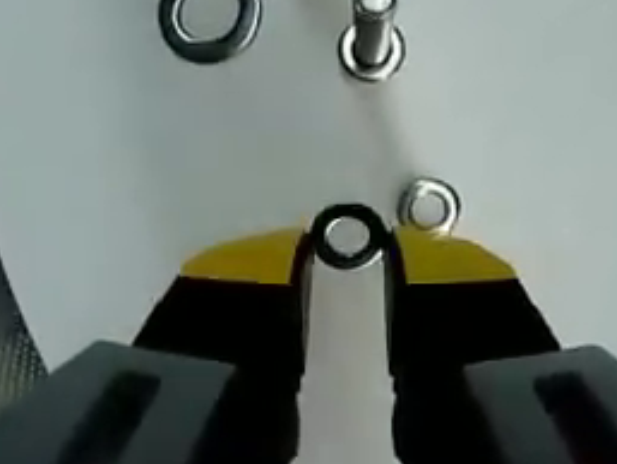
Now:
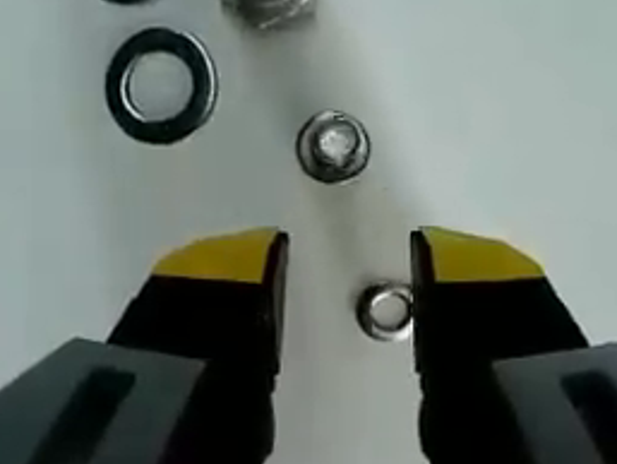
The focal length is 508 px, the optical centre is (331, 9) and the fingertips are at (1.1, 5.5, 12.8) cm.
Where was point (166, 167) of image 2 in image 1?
[218, 89]
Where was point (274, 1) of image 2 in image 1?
out of view
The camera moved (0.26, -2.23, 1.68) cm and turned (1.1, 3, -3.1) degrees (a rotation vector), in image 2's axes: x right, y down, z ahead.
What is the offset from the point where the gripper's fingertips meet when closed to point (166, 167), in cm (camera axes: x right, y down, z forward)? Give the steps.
Same point in image 1: (218, 89)
Lens distortion: too large to triangulate
Depth ≈ 14.1 cm
Right of the camera ≈ -4.9 cm
Down from the camera ≈ 4.7 cm
From the fingertips = (right, down, depth) − fingertips = (-4.9, 4.7, 14.1) − (1.1, 5.5, 12.8) = (-6.0, -0.8, 1.3) cm
Is that point where the fingertips would close? no
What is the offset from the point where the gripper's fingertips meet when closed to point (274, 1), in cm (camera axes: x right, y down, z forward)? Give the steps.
Same point in image 1: out of view, so can't triangulate
Depth ≈ 13.7 cm
Right of the camera = (x − centre x) × depth / focal length = (274 − 331) × 13.7 / 508 = -1.5 cm
Down from the camera = (y − centre y) × depth / focal length = (1 − 9) × 13.7 / 508 = -0.2 cm
From the fingertips = (right, down, depth) − fingertips = (-1.5, -0.2, 13.7) − (1.1, 5.5, 12.8) = (-2.6, -5.7, 0.9) cm
Is that point where the fingertips would close? no
